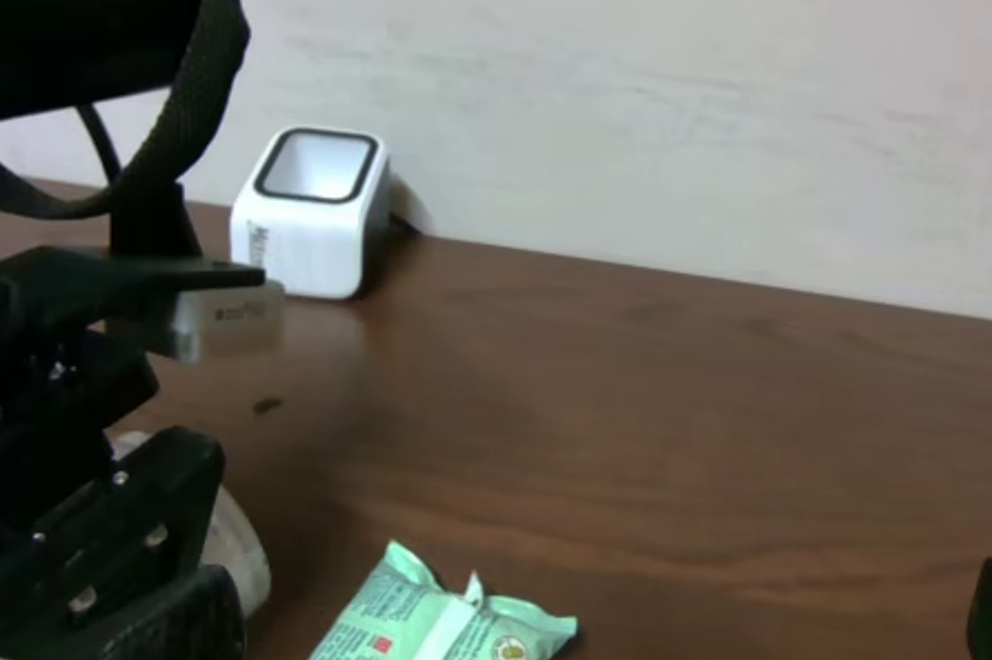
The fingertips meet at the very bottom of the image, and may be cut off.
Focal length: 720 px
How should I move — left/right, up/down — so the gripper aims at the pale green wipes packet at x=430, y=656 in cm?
left by 5 cm, down by 12 cm

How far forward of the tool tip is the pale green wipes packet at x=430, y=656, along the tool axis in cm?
10 cm

